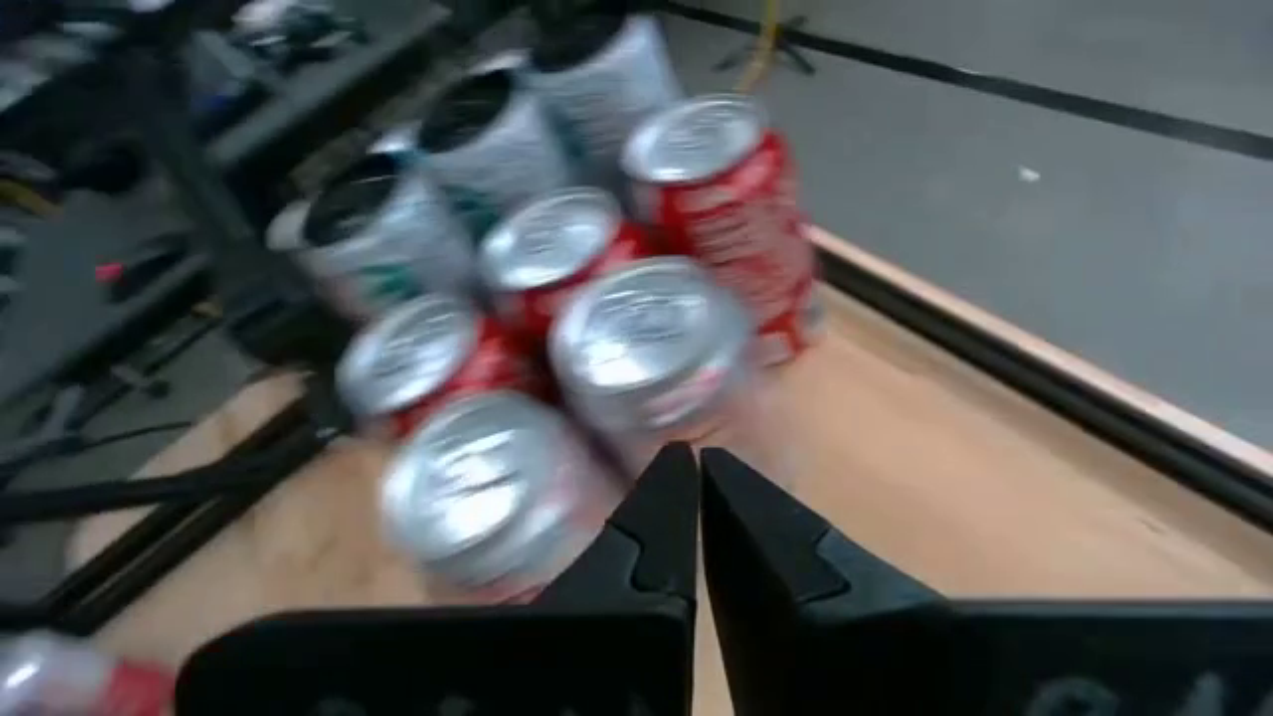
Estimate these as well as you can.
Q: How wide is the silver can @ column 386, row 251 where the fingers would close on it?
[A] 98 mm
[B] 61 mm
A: [B]
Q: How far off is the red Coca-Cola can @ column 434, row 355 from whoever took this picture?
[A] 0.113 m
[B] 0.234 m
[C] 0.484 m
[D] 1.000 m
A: [B]
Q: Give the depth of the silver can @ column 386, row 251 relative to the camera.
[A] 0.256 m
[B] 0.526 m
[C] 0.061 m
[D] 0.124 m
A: [A]
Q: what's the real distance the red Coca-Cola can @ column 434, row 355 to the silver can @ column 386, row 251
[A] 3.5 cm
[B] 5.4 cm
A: [B]
